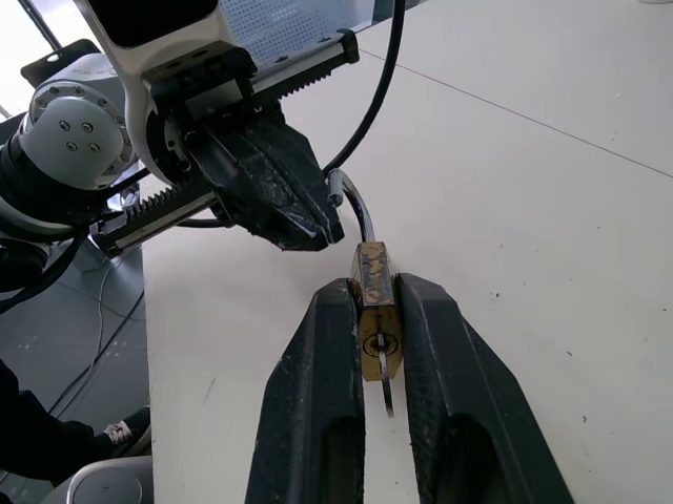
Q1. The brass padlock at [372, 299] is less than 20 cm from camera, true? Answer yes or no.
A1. Yes

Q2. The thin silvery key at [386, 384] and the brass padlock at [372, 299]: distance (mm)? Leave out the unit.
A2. 22

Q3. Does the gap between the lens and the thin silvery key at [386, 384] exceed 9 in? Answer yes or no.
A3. No

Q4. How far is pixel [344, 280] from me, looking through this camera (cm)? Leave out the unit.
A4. 9.4

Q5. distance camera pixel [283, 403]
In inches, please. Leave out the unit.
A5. 2.5

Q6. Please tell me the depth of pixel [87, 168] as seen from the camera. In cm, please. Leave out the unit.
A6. 22.0

